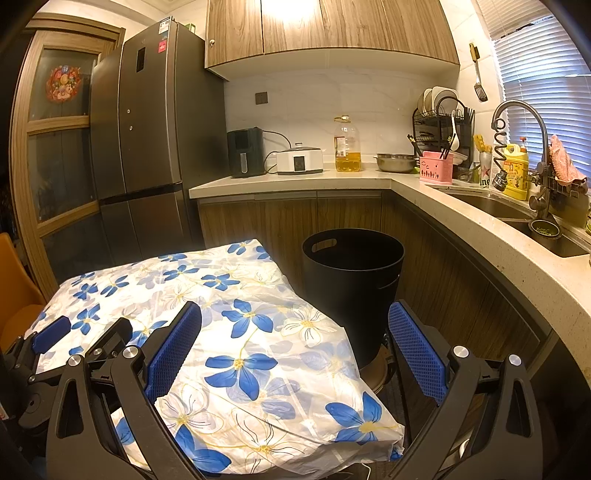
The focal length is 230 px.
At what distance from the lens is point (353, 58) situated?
100.0 centimetres

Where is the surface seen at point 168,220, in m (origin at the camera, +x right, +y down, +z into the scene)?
(-0.615, -0.104, 1.002)

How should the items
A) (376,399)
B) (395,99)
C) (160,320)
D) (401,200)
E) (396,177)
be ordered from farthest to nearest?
(395,99) → (396,177) → (401,200) → (160,320) → (376,399)

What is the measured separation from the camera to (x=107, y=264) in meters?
1.188

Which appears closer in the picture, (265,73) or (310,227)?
(310,227)

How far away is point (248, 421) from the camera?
8.46 inches

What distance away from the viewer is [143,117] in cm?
81.1

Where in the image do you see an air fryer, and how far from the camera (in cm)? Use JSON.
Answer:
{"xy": [245, 151], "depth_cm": 124.8}

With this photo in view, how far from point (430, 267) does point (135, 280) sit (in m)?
0.832

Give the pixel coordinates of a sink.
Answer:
(517, 214)

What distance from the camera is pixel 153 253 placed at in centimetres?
109.0

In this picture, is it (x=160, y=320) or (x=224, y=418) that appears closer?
(x=224, y=418)

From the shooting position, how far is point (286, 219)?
1064 millimetres

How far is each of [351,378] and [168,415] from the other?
256 mm

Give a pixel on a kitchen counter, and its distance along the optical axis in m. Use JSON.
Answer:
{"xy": [296, 183], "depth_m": 0.981}

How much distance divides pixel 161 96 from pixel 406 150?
1.505 m

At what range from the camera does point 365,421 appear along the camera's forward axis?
0.206m

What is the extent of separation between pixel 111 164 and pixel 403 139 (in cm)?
183.8

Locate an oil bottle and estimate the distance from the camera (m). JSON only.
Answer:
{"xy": [346, 146], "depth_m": 1.200}

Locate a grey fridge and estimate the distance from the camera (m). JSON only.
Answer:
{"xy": [148, 140], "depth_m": 0.856}

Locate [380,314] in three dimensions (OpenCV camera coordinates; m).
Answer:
(0.179, 0.151, 0.433)

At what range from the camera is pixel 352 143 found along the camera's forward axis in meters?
1.200
